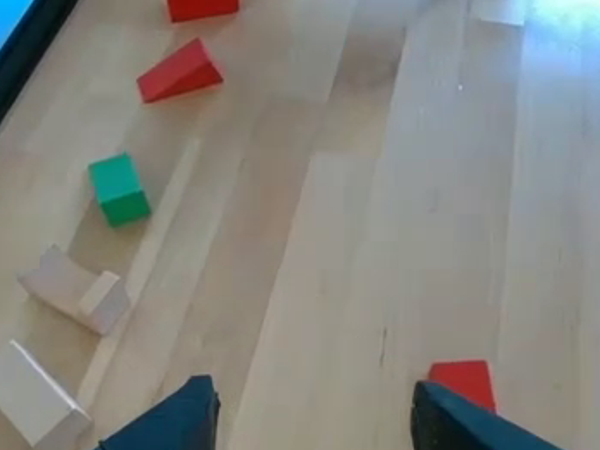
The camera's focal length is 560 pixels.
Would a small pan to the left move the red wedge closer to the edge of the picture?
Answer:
No.
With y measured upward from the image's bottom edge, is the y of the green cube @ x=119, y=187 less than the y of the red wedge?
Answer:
Yes.
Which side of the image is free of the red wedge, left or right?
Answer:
Right.
